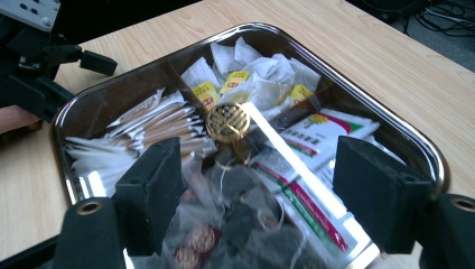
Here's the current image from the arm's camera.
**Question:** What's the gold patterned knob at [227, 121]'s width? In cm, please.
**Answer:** 3.2 centimetres

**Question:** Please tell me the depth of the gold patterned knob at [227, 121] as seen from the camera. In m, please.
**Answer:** 0.179 metres

